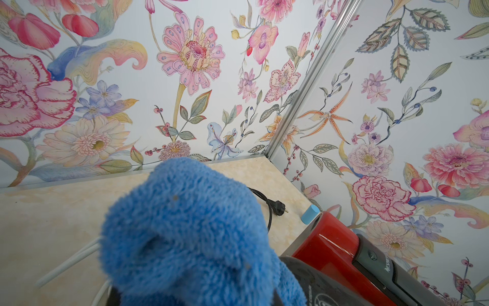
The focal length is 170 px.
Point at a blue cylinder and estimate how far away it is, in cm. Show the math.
Location: (306, 217)
Edge pixels: (303, 222), (317, 206)
Size in pixels = sqrt((317 - 303)^2 + (222 - 206)^2) = 21 px
Physical size ≈ 6.4 cm
Distance = focal length * physical size / size in pixels = 170 * 6.4 / 21 = 51.8 cm
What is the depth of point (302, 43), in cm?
57.1
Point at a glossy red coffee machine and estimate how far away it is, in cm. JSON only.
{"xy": [328, 246], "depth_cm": 23.9}
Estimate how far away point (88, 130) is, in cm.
33.1
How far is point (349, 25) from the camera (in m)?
0.600
